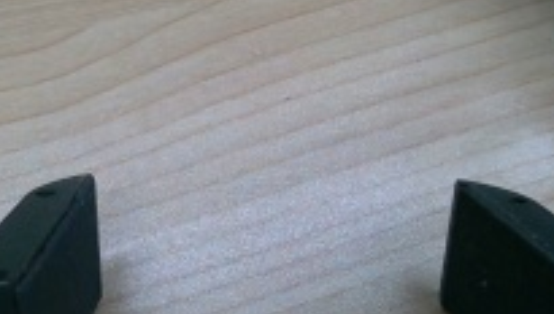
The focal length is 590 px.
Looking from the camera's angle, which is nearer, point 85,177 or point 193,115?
point 85,177

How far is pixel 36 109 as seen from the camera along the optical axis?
12.1cm

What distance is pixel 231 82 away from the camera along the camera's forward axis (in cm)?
13.1

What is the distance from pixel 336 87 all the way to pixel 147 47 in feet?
0.144

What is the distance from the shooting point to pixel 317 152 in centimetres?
12.4

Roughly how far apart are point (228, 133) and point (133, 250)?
3.2 centimetres

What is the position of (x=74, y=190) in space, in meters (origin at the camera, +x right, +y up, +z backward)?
(-0.030, -0.005, -0.084)

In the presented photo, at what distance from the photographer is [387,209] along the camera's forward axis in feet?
0.389

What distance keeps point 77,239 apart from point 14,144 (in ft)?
0.151

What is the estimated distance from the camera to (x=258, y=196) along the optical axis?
0.117 meters

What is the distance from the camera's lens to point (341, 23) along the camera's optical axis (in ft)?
0.471

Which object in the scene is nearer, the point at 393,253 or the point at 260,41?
the point at 393,253

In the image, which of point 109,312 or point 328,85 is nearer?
point 109,312

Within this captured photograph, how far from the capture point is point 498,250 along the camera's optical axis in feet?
0.246

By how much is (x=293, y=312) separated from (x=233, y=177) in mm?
30

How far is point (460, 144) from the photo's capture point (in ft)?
0.422

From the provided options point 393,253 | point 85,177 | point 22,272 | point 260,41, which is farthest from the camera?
point 260,41

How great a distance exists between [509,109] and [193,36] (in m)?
0.072

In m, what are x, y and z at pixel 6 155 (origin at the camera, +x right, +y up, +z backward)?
(-0.056, 0.000, -0.115)

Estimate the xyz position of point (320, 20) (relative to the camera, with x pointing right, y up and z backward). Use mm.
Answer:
(10, 32, -144)

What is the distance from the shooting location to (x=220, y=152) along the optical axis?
12.1 cm

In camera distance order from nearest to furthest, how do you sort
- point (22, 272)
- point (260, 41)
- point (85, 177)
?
point (22, 272)
point (85, 177)
point (260, 41)

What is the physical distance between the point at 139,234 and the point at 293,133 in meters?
0.039
